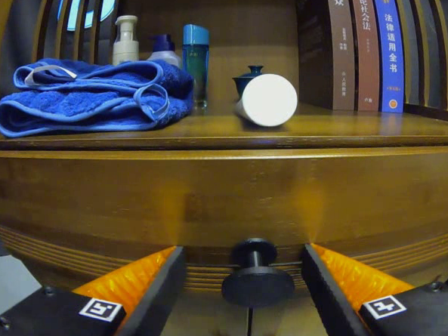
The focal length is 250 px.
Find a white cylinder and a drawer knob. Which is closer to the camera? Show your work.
White cylinder: at (267, 100), depth: about 17.2 cm
Drawer knob: at (254, 276), depth: about 11.4 cm
Compare the depths: 11.4 < 17.2
Closer: drawer knob
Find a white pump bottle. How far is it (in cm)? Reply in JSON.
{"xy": [125, 40], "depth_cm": 34.6}
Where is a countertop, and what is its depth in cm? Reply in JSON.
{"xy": [283, 131], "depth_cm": 16.3}
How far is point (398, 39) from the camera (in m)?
0.310
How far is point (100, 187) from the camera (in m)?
0.135
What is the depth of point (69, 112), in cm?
16.7
